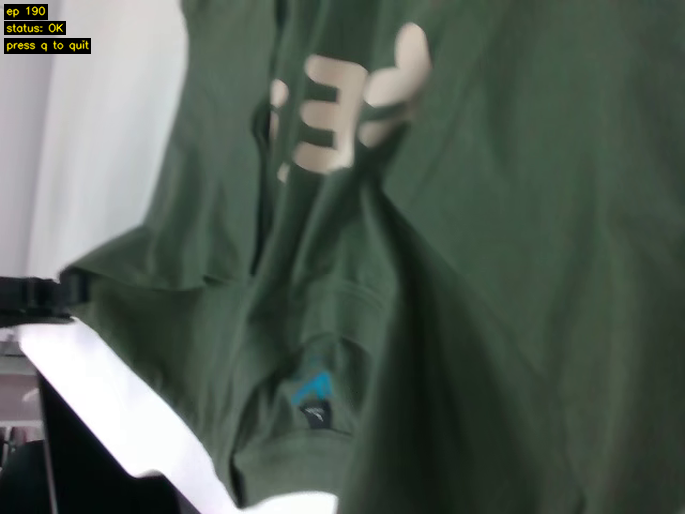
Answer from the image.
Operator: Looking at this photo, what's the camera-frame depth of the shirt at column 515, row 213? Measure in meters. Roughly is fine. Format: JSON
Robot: {"result_m": 0.23}
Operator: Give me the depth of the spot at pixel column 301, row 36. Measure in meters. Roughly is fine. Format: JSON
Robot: {"result_m": 0.34}
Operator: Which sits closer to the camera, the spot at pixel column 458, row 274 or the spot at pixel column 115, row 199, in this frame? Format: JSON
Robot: {"result": "spot at pixel column 458, row 274"}
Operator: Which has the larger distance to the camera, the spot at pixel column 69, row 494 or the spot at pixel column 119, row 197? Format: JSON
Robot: {"result": "spot at pixel column 69, row 494"}
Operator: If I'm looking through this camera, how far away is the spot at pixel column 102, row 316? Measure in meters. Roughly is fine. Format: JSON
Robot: {"result_m": 0.45}
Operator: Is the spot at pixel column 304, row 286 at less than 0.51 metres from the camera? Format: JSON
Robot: {"result": true}
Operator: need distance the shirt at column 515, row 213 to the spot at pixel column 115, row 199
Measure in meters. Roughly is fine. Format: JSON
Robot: {"result_m": 0.44}
